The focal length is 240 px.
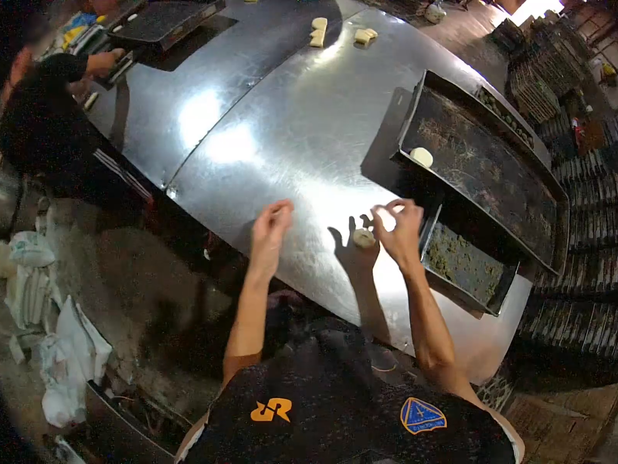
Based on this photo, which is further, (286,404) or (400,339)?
(400,339)

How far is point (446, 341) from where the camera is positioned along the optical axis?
357 mm

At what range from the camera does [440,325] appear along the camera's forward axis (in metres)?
0.372

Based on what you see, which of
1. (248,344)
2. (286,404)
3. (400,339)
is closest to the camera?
(286,404)

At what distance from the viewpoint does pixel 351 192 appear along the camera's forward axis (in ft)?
1.936

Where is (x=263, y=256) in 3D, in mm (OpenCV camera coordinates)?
(-80, 41, 408)

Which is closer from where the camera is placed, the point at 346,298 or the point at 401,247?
the point at 401,247

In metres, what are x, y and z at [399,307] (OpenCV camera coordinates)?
(0.235, 0.198, 0.568)

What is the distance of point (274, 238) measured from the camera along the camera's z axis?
41.5cm

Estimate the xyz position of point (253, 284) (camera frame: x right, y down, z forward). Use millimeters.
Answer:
(-98, 91, 404)

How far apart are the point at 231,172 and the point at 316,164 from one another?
0.222 m

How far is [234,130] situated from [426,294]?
0.627 metres

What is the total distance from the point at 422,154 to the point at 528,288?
2.202 feet

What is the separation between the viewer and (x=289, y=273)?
0.559 meters

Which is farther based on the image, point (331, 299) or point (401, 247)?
point (331, 299)

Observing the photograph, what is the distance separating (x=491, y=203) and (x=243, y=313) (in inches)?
27.71

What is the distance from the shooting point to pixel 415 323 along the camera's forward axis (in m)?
0.397

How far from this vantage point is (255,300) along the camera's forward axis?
0.408m

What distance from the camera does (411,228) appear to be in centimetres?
43.7

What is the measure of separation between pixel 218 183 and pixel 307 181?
23.5 centimetres

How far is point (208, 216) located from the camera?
566 millimetres

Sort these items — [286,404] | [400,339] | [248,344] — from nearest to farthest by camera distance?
[286,404] < [248,344] < [400,339]

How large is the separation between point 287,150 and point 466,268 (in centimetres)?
60.7
